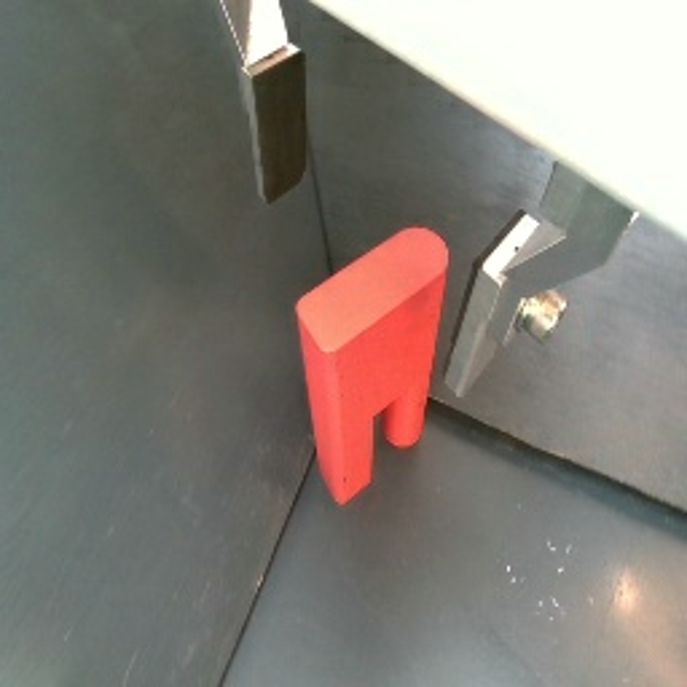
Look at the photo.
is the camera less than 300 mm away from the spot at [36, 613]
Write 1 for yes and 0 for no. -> 1
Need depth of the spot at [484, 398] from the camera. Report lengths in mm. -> 232
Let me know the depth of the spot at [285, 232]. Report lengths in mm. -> 237
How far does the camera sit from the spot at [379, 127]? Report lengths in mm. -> 242
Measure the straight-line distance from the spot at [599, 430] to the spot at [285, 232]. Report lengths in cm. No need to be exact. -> 18
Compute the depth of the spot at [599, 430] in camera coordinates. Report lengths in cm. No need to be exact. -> 21
